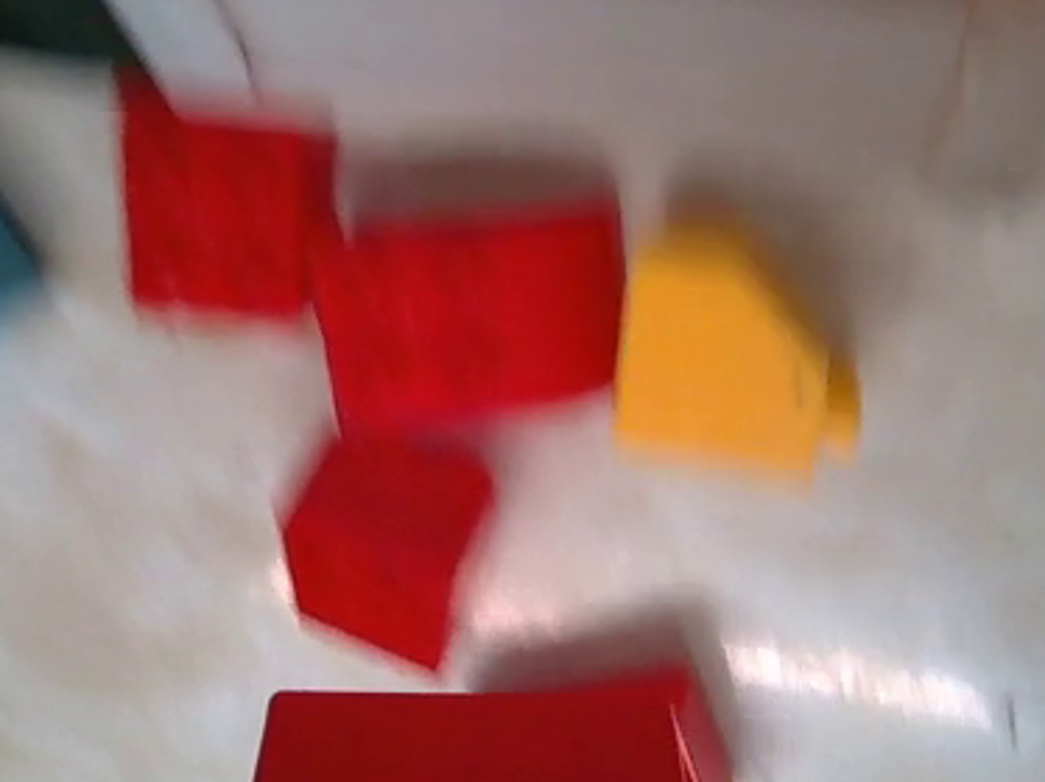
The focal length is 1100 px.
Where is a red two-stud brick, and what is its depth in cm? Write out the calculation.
Location: (389, 509)
Edge pixels: (291, 511), (459, 563)
Span in the image = √((459 − 291)² + (563 − 511)²) = 176 px
Real span ≈ 2.8 cm
Distance = focal length × real span ÷ span in the image = 1100 × 2.8 ÷ 176 = 17.5 cm
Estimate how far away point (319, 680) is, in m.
0.229
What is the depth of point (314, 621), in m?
0.211
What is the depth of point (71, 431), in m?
0.226
